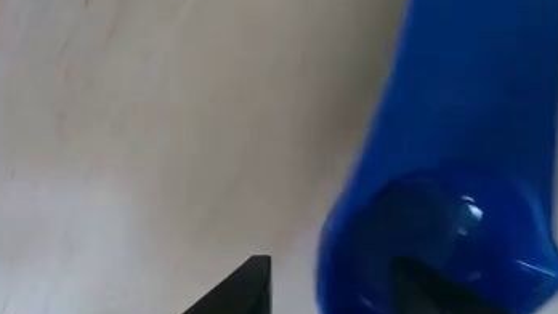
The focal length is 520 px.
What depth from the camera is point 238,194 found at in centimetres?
12.1

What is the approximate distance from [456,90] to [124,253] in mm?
83

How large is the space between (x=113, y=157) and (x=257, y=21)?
0.140 ft

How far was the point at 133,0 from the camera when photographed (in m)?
0.107

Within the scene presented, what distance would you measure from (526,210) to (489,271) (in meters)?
0.016

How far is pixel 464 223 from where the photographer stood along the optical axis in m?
0.119

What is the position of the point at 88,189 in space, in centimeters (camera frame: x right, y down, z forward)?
(-4.2, 0.7, 11.5)

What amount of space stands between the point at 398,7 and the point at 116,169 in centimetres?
7.1

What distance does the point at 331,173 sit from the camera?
123 millimetres

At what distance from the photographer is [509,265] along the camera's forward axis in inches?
4.61

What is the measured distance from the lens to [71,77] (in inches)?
4.27

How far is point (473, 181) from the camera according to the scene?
0.378 ft

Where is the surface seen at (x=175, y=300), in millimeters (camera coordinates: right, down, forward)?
(-25, 35, 125)

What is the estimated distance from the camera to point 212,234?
4.82 inches

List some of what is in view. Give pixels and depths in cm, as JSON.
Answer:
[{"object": "dark blue cup", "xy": [460, 136], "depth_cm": 11.2}]
